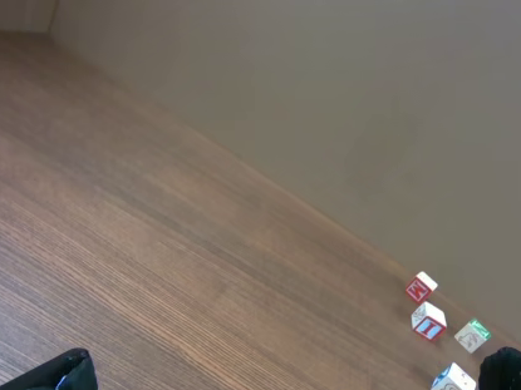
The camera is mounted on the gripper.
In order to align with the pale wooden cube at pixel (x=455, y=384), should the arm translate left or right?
right
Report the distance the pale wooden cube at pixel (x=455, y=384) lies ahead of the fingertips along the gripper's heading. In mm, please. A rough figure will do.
about 223 mm
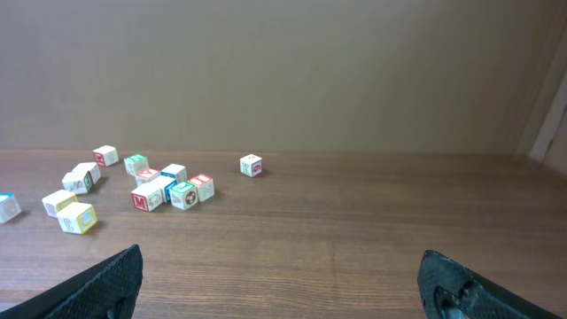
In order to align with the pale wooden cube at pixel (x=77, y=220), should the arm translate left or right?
left
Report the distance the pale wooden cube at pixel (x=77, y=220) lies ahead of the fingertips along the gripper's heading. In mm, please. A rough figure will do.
about 234 mm
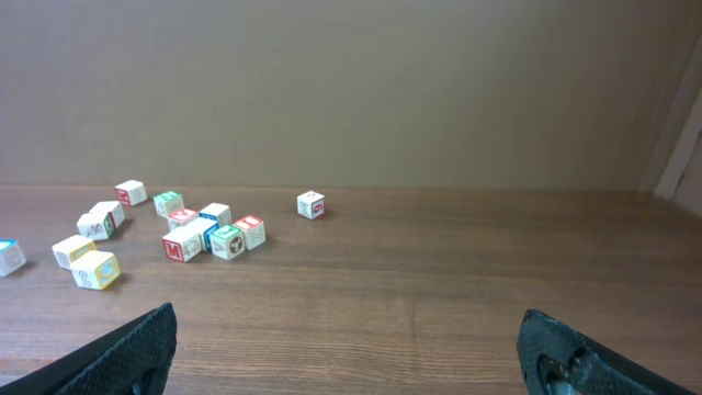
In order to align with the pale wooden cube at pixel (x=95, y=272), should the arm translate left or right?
left
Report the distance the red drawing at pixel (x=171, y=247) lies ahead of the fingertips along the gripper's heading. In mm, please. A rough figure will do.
about 290 mm
